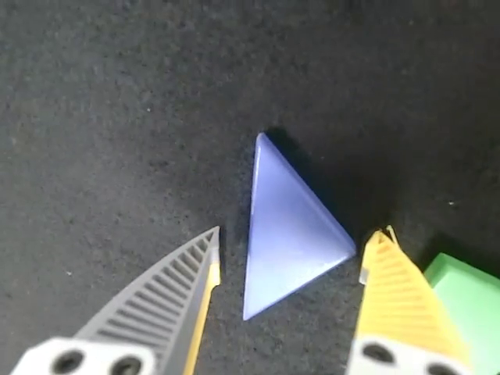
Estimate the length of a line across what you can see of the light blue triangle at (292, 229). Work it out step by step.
True size ≈ 2.7 cm
Edge pixels: (250, 226), (346, 234)
Size in the image = √((346 - 250)² + (234 - 226)²) = 96 px
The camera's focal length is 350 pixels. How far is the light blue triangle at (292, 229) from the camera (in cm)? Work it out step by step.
Depth = focal length · true size / size in the image = 350 · 2.7 / 96 = 9.8 cm
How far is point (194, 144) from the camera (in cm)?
10.0
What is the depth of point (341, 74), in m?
0.09
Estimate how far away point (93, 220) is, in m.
0.12
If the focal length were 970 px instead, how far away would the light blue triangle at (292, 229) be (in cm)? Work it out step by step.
Depth = focal length · true size / size in the image = 970 · 2.7 / 96 = 27.3 cm
